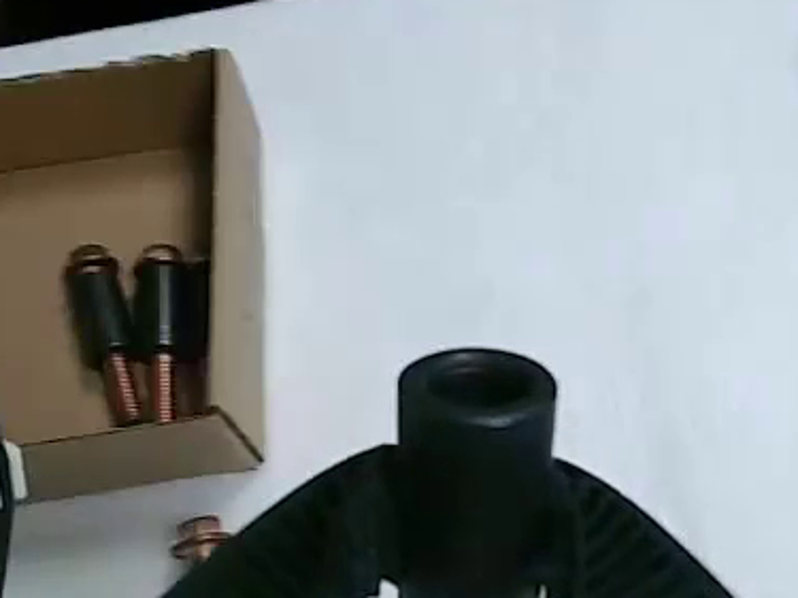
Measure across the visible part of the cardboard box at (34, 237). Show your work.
Real span ≈ 16.2 cm
Edges: (13, 81), (70, 495)
Span in pixels = √((70 − 13)² + (495 − 81)²) = 418 px
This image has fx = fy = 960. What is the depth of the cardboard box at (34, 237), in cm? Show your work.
Distance from the camera = focal length × real span ÷ span in pixels = 960 × 16.2 ÷ 418 = 37.2 cm
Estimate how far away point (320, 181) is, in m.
0.400
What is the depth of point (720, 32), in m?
0.421
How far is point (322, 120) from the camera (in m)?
0.414
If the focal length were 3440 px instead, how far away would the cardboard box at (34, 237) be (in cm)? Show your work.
Distance from the camera = focal length × real span ÷ span in pixels = 3440 × 16.2 ÷ 418 = 133.3 cm
